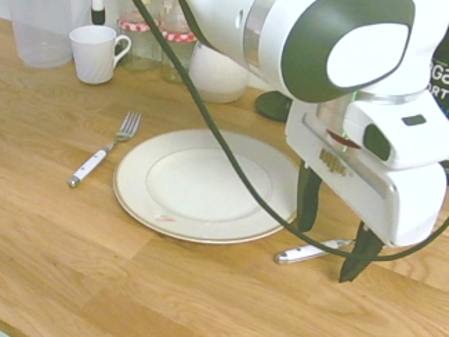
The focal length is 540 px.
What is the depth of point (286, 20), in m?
0.365
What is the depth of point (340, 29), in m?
0.353
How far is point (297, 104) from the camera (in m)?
0.570
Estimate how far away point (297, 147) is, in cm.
58.7
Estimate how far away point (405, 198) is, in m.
0.436
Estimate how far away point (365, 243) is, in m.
0.516
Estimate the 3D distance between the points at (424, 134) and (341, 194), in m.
0.109
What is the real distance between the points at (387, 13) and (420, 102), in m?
0.121
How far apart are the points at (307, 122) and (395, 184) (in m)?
0.148
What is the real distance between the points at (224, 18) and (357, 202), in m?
0.215
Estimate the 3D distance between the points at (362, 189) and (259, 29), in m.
0.194
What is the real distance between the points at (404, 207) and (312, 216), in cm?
18.3
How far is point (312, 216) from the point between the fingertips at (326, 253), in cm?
4.6
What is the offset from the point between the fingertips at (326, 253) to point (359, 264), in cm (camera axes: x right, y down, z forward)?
1.3, 0.6, -6.2
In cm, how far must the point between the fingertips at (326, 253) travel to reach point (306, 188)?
7.7
